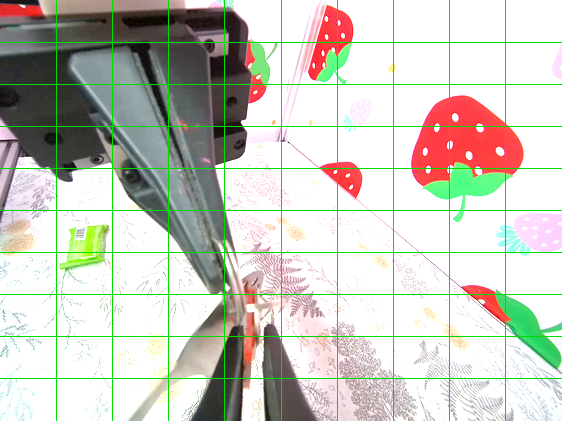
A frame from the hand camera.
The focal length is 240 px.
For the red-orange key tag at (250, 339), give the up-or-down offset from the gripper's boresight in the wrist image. Up 0.8 centimeters
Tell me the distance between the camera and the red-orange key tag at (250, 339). 8.6 centimeters
